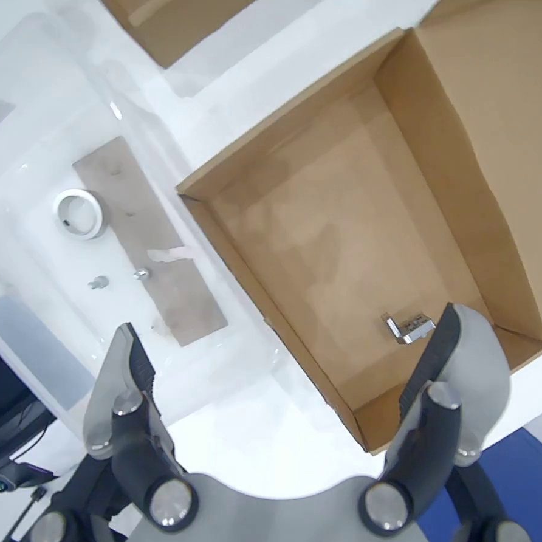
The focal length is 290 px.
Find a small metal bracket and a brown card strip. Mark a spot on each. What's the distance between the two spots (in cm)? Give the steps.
Small metal bracket: pixel (407, 328), depth ≈ 32.1 cm
Brown card strip: pixel (180, 298), depth ≈ 31.6 cm
Offset across the image ≈ 25.0 cm
Depth offset = 32.1 − 31.6 = 0.5 cm
Total distance = √(offset across the image² + depth offset²) = √(25.0² + 0.5²) = 25.0 cm
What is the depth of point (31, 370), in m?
0.232
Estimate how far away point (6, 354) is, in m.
0.223
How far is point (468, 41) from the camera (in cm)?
21.6
